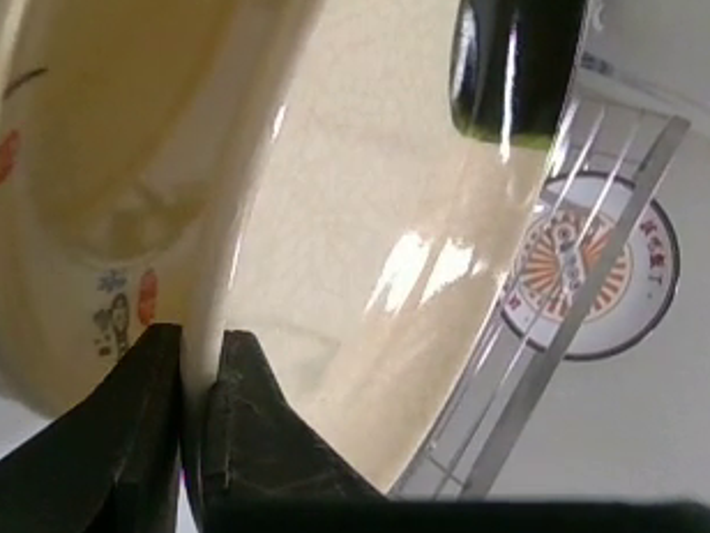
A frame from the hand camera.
Check the photo: how much farther is the cream plate seen at x=367, y=213 than the spot at pixel x=291, y=40?
=> About 8.8 cm
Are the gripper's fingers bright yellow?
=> No, they're black.
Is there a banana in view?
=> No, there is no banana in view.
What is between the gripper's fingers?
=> The rim of a cream-colored dish.
